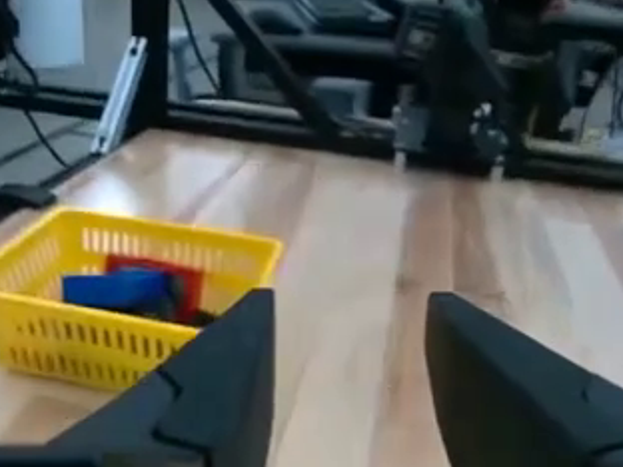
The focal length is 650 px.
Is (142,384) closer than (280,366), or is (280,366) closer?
(142,384)

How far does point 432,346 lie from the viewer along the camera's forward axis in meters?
0.102

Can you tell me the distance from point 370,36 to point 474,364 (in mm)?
1155

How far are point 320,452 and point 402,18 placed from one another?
35.6cm

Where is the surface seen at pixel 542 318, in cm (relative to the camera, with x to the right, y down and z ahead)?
(16.3, 6.0, 46.3)

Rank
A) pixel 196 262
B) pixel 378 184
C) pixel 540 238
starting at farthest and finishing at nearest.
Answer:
pixel 378 184 → pixel 540 238 → pixel 196 262

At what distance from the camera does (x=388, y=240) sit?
55.8 centimetres

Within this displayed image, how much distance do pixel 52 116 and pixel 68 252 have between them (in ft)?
1.525

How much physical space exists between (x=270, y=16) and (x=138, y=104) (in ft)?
1.475

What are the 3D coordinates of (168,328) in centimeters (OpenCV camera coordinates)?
(-6.8, 4.5, 30.8)

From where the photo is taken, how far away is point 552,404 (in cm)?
6.8

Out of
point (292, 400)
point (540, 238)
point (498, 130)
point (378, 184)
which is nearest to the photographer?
point (292, 400)

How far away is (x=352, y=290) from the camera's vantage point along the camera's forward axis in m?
0.474

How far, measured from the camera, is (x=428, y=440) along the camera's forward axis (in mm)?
340

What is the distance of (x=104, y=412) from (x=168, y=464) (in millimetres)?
18

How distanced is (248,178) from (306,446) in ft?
1.246

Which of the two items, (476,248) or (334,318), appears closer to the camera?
(334,318)

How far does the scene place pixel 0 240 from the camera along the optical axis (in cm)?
49.3

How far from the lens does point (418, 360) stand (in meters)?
0.404

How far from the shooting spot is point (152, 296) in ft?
1.232

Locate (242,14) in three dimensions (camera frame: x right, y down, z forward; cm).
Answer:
(-7.8, -24.7, 71.8)

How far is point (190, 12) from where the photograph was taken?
2.675 ft

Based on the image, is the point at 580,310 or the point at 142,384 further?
the point at 580,310
